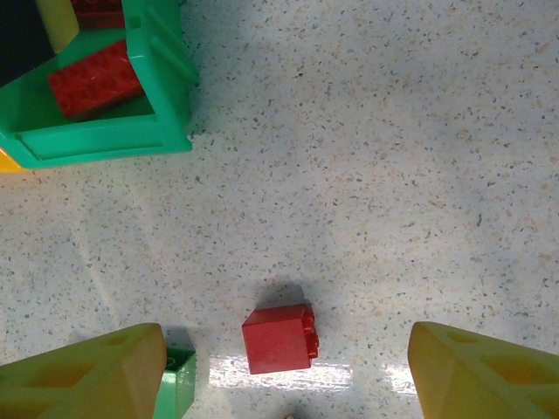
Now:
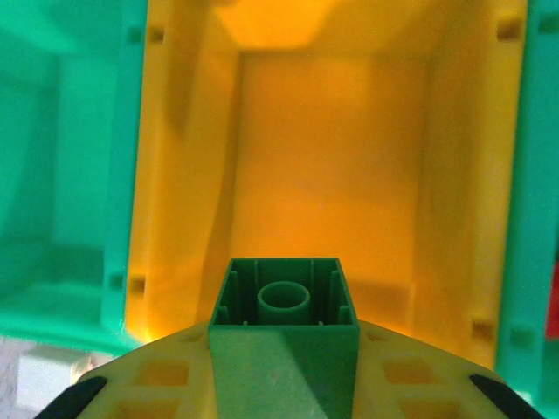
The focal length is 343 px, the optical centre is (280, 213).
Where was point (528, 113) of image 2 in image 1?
out of view
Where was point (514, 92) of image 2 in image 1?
out of view
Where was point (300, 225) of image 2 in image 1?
out of view
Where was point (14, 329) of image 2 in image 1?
out of view
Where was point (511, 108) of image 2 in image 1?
out of view
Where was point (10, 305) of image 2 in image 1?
out of view
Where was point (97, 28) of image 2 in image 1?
out of view
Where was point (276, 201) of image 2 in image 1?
out of view
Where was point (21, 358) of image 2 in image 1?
out of view
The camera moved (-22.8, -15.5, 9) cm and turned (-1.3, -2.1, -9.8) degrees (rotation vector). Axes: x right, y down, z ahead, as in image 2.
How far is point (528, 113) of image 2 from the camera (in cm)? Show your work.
Match in image 1: out of view, so can't triangulate
Depth by eye ≈ 9.6 cm
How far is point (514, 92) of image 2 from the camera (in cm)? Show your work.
Match in image 1: out of view, so can't triangulate
Depth by eye ≈ 9.7 cm
